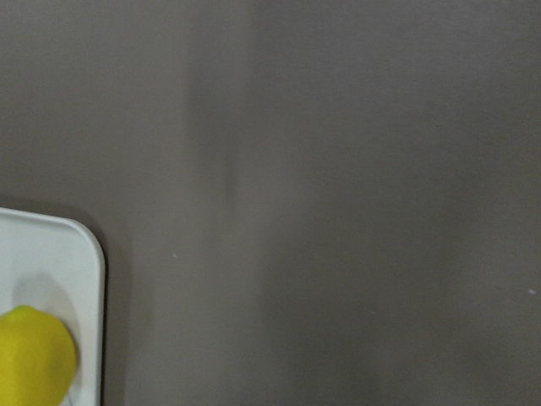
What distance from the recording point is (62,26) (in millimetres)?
284

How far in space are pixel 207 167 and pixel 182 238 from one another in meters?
0.05

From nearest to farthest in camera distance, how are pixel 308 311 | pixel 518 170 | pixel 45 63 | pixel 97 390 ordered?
pixel 518 170, pixel 308 311, pixel 45 63, pixel 97 390

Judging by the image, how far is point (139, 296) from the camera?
0.29 metres

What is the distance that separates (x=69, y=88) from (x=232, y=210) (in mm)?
154

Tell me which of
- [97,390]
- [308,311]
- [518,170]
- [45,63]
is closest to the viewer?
[518,170]

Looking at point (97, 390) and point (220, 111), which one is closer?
point (220, 111)

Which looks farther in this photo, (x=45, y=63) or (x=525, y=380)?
(x=45, y=63)

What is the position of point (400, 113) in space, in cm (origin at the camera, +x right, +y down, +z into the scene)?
(7.5, -5.1, 22.9)

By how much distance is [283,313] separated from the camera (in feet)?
0.86

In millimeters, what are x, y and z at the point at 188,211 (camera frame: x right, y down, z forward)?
(-58, 6, 273)

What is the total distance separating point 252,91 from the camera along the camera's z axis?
251 mm

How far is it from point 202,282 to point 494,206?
191 mm

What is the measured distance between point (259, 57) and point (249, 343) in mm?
192

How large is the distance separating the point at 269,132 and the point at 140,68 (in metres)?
0.10

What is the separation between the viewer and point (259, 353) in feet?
0.89

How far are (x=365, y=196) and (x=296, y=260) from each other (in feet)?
0.20

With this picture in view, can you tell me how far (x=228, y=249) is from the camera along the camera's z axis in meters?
0.27

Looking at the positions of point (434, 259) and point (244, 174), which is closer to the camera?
point (434, 259)

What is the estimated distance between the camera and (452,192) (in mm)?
226

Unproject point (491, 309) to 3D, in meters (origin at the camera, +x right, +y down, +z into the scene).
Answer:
(0.128, 0.063, 0.227)

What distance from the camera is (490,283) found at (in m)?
0.23

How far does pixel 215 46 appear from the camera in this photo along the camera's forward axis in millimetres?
254
